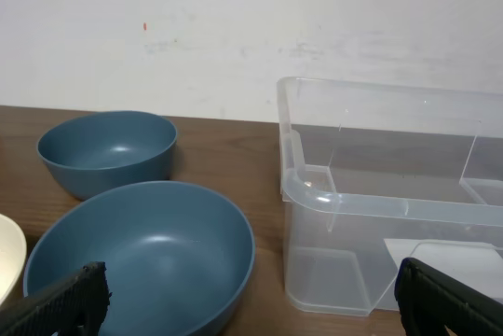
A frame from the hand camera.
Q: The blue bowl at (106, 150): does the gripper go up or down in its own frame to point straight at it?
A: down
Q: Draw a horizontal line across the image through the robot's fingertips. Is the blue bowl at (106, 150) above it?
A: yes
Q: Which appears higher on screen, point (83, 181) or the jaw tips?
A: point (83, 181)
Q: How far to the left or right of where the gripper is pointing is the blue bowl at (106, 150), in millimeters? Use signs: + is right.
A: -214
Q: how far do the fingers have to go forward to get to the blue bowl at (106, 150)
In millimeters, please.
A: 355
